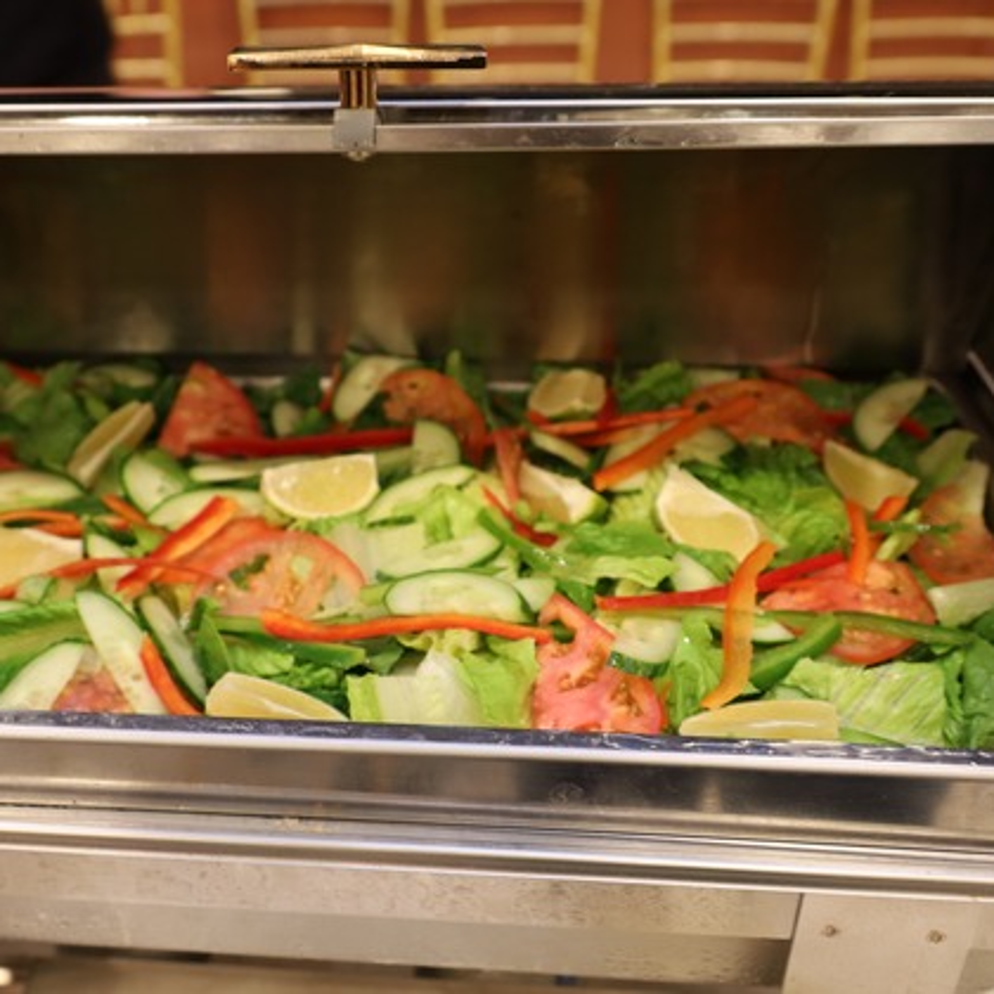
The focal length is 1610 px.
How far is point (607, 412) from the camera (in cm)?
70.1
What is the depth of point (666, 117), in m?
0.522
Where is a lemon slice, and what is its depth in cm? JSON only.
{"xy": [767, 720], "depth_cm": 52.3}
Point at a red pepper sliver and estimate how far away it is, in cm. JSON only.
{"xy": [391, 628], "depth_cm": 57.4}
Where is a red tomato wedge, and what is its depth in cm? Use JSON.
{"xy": [860, 597], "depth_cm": 59.8}
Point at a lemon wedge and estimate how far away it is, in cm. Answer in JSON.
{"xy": [266, 701], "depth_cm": 53.8}
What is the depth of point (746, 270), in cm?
70.3
